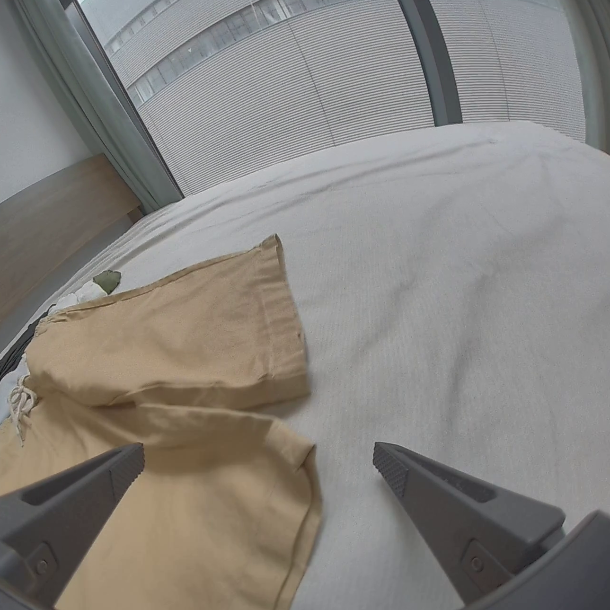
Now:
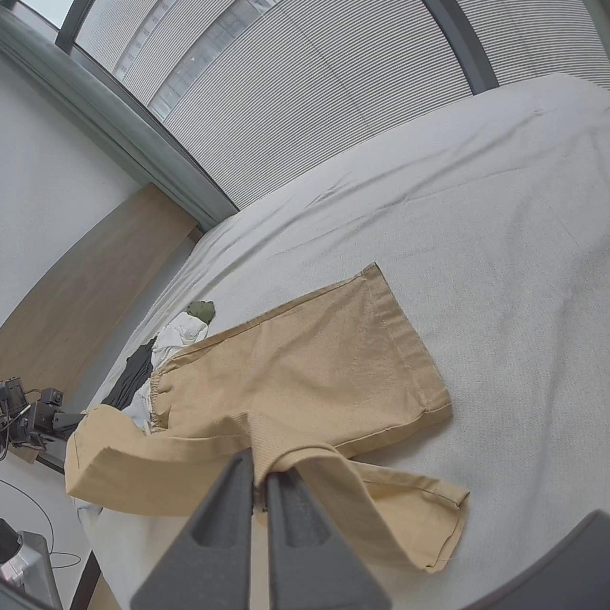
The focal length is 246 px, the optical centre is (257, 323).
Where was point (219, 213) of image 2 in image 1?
[164, 199]
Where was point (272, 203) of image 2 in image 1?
[213, 192]
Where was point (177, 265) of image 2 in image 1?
[109, 242]
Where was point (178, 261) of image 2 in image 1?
[111, 238]
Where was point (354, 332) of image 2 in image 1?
[227, 296]
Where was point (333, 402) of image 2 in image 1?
[178, 365]
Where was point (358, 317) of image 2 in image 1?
[237, 282]
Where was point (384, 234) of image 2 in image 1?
[296, 215]
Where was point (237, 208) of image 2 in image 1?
[183, 196]
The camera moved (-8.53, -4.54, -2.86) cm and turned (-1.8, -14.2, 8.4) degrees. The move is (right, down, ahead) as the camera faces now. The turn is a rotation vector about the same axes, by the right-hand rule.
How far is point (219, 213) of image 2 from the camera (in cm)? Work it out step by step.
Same point in image 1: (164, 199)
Lens distortion: too large to triangulate
Depth by eye ≈ 134.5 cm
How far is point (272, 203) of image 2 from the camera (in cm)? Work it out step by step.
Same point in image 1: (213, 192)
Lens distortion: too large to triangulate
Depth by eye ≈ 93.9 cm
